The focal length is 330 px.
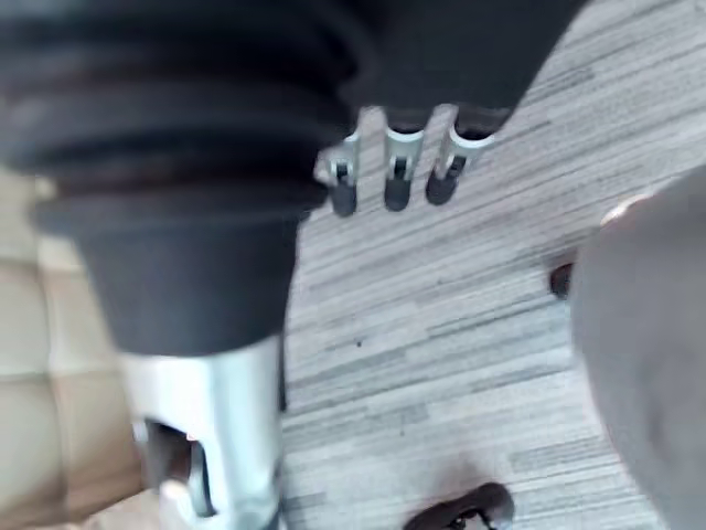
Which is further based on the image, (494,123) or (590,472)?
(590,472)

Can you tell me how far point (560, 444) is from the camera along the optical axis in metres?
0.503

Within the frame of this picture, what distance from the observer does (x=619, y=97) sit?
0.539m

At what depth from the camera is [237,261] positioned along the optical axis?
0.082m

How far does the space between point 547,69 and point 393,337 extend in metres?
0.549

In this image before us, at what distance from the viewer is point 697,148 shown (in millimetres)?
493

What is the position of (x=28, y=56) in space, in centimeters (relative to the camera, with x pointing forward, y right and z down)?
(6.4, -6.3, -4.4)

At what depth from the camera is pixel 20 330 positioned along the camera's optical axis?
562mm

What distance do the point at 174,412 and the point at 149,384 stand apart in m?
0.012

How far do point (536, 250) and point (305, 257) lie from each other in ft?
1.383

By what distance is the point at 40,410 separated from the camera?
1.784 ft

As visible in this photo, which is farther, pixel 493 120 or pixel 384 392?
pixel 384 392

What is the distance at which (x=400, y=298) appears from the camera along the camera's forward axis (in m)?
0.608

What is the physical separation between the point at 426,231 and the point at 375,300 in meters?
0.159

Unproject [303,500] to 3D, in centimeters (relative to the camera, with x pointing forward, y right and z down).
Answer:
(61.0, -7.4, 41.0)

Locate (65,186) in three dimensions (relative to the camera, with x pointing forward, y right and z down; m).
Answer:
(0.077, -0.065, -0.022)

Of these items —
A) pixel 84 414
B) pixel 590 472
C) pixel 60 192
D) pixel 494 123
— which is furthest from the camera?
pixel 84 414

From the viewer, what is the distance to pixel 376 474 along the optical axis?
1.899 ft

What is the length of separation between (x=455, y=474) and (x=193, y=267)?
60.2cm

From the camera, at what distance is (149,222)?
6.9 cm

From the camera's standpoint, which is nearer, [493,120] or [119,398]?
[493,120]

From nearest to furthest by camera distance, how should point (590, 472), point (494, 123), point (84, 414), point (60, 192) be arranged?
point (60, 192) → point (494, 123) → point (590, 472) → point (84, 414)

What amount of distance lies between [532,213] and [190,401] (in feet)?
1.967
